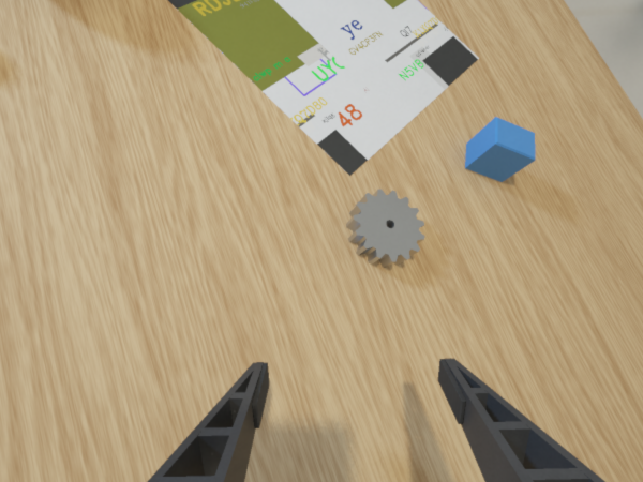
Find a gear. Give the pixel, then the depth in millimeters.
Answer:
[383,237], 221 millimeters

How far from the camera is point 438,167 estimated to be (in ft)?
0.897

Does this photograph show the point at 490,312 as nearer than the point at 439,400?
No

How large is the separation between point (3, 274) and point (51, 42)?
0.153 m

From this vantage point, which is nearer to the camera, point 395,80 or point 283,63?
point 283,63

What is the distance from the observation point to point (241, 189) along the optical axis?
222 millimetres

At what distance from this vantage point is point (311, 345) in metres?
0.200

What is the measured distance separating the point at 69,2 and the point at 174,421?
279 millimetres

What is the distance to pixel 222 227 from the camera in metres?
0.210

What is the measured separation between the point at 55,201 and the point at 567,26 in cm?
54.4

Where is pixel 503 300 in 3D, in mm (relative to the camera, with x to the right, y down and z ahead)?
(136, 45, 247)

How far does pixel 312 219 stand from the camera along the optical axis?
228 millimetres

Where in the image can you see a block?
(501,150)

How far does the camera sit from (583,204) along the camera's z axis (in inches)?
12.02

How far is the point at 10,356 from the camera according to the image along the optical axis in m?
0.162

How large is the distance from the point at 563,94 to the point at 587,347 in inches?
10.32

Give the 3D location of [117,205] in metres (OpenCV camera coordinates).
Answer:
(-0.119, -0.021, 0.198)

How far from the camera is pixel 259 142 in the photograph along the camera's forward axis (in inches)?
9.33
